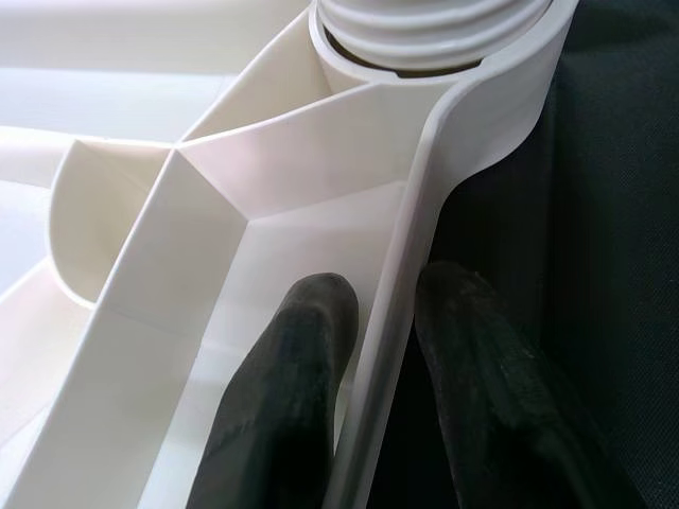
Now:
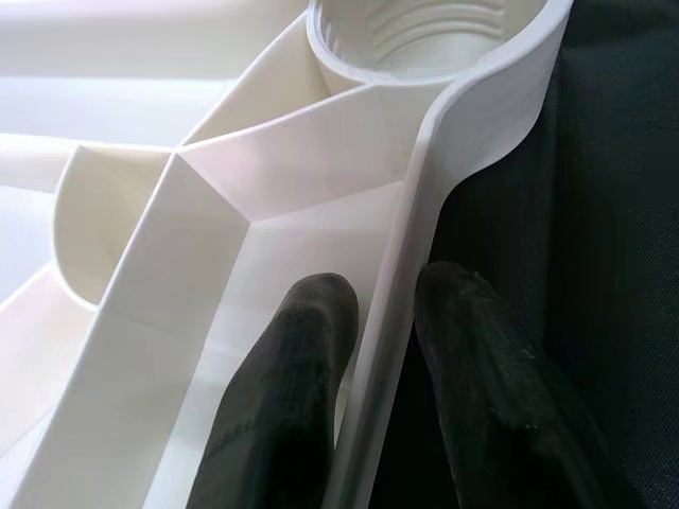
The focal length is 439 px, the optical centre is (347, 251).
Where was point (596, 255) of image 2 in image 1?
[593, 258]
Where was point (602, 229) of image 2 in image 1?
[599, 233]
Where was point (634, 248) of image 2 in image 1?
[631, 252]
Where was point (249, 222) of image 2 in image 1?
[248, 220]
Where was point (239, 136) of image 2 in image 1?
[238, 129]
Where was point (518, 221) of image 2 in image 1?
[516, 222]
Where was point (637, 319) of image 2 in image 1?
[632, 323]
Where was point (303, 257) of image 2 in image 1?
[299, 254]
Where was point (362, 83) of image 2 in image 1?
[365, 81]
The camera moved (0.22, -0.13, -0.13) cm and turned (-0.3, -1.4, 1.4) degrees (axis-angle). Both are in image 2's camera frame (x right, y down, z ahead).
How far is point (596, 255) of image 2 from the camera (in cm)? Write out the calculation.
In image 1: (593, 258)
Lens distortion: small
Without the rotation = (593, 258) rotated by (0.3, 1.4, -1.4) degrees = (607, 250)
Parallax in x = 607 − 596 = 11 px
Pixels from centre = 607 − 347 = 260 px
Depth = (focal length × move right − pixels from centre × move ahead) ÷ parallax = (439 × 0.22 − 260 × (-0.13)) ÷ 11 = (96.58 − (-33.8)) ÷ 11 = 130.38 ÷ 11 = 11.9 cm
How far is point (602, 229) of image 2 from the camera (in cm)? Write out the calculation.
In image 1: (599, 233)
Lens distortion: small
Without the rotation = (599, 233) rotated by (0.3, 1.4, -1.4) degrees = (613, 224)
Parallax in x = 613 − 602 = 11 px
Pixels from centre = 613 − 347 = 266 px
Depth = (focal length × move right − pixels from centre × move ahead) ÷ parallax = (439 × 0.22 − 266 × (-0.13)) ÷ 11 = (96.58 − (-34.58)) ÷ 11 = 131.16 ÷ 11 = 11.9 cm
